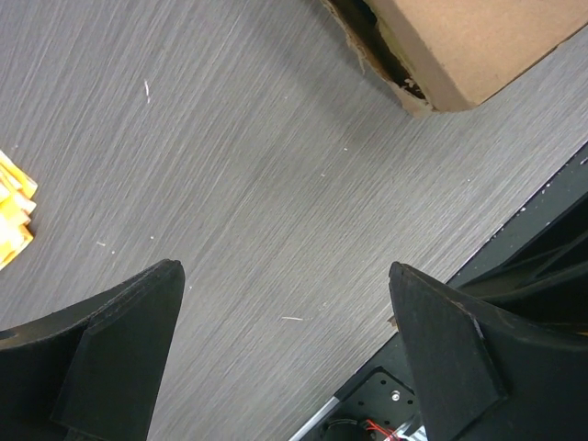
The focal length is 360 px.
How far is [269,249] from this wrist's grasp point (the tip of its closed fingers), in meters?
0.254

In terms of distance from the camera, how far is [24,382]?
0.060 m

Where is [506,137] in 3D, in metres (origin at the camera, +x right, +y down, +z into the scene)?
(0.202, -0.081, 0.340)

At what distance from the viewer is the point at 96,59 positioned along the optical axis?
0.373 meters

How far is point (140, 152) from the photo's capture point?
39.3cm

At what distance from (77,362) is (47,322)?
0.049ft

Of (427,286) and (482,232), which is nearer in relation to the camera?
(427,286)

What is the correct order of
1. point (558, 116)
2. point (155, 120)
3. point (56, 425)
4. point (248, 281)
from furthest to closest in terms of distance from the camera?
point (248, 281), point (155, 120), point (558, 116), point (56, 425)

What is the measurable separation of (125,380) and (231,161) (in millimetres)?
306

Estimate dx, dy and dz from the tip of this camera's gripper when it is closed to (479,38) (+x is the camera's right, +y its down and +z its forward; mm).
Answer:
(98, -113, 34)

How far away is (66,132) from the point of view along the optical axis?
15.68 inches

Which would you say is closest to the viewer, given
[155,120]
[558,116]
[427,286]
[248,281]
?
[427,286]

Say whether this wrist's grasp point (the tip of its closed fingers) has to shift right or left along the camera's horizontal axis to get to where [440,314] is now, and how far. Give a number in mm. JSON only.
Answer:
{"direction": "right", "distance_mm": 44}

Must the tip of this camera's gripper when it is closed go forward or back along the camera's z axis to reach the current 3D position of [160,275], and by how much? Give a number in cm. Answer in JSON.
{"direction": "back", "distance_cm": 2.6}

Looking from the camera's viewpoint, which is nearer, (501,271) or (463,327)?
(463,327)

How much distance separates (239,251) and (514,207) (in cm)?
28.9

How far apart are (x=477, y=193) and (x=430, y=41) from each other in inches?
8.38

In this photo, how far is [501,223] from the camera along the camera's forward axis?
361mm

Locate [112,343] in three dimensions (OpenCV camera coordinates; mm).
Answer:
(-46, 30, 90)

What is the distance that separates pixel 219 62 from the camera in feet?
1.174

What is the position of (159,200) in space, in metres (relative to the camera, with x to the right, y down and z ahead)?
(-0.152, -0.025, 0.405)

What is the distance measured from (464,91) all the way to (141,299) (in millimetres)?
183

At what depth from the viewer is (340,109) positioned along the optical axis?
0.354 meters

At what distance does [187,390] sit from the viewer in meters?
0.468

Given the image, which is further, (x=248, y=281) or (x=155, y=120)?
(x=248, y=281)

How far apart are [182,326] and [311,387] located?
17.6 centimetres

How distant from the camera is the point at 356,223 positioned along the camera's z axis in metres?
0.381
